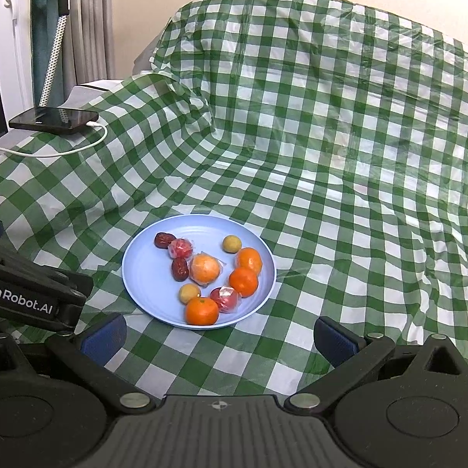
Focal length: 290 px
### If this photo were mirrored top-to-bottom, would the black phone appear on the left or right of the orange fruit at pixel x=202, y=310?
left

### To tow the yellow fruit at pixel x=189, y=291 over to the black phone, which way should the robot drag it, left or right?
left

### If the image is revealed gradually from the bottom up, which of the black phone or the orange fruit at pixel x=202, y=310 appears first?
the orange fruit

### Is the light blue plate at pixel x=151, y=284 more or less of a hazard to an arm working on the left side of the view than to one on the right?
more

